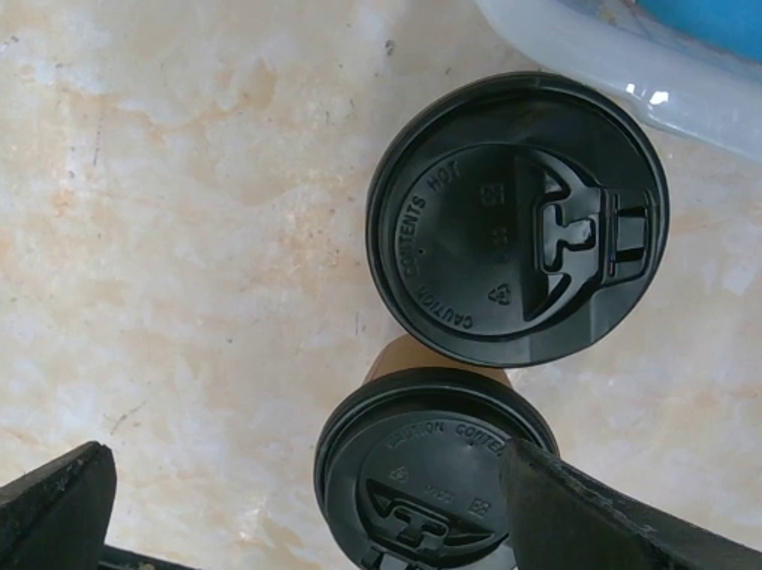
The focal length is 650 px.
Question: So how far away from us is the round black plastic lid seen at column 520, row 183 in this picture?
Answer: The round black plastic lid seen at column 520, row 183 sits about 18.1 centimetres away.

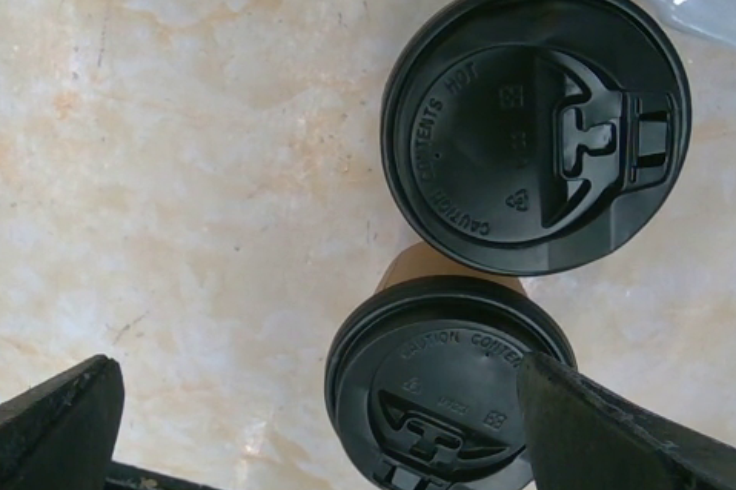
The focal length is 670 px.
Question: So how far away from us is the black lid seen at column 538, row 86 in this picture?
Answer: The black lid seen at column 538, row 86 sits about 18.2 centimetres away.

